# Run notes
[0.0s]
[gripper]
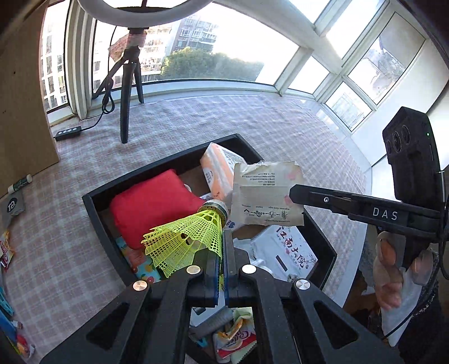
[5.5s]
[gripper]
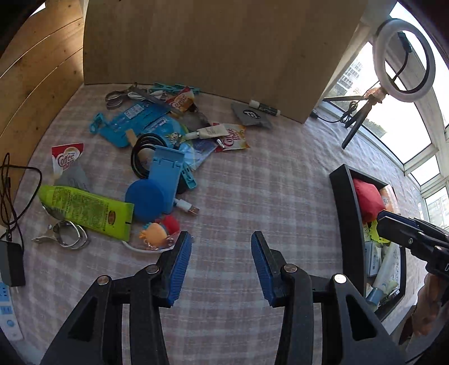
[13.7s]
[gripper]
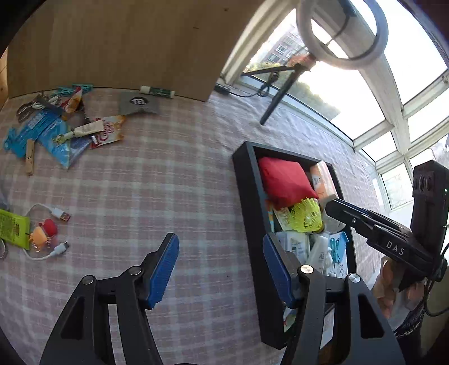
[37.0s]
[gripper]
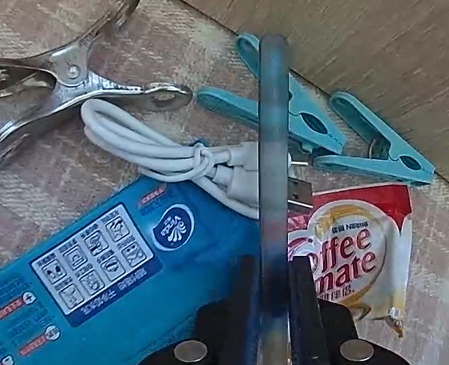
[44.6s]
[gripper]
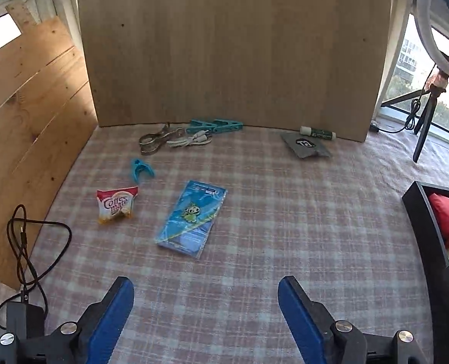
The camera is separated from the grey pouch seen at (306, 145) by 38 centimetres.
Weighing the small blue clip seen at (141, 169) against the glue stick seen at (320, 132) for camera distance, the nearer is the small blue clip.
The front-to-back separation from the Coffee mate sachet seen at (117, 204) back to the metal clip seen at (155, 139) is 8 centimetres.
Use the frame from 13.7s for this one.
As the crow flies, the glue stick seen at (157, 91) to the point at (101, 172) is 19 centimetres.
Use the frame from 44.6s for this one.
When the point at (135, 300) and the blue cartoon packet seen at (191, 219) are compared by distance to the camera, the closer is the point at (135, 300).
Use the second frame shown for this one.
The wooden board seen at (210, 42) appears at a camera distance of 23 centimetres.
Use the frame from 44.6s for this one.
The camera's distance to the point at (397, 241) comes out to 27 centimetres.
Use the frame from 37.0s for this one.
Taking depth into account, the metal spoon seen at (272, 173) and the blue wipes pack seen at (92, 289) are 6 centimetres apart.
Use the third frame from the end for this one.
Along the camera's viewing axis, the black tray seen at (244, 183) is 28 centimetres out.
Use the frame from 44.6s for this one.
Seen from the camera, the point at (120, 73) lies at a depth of 36 centimetres.
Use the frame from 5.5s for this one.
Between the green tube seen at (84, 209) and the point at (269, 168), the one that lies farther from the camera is the point at (269, 168).
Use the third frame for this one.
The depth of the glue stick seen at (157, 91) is 28 centimetres.
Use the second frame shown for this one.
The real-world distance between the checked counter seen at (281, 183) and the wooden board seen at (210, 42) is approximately 28 centimetres.
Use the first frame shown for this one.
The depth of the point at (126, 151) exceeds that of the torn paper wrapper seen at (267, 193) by 12 centimetres.
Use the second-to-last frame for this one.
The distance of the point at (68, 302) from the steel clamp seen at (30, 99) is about 6 centimetres.
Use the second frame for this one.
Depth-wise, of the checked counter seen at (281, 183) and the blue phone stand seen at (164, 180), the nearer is the blue phone stand.
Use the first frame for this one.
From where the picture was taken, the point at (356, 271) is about 37 centimetres away.
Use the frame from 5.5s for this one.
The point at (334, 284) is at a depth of 6 centimetres.
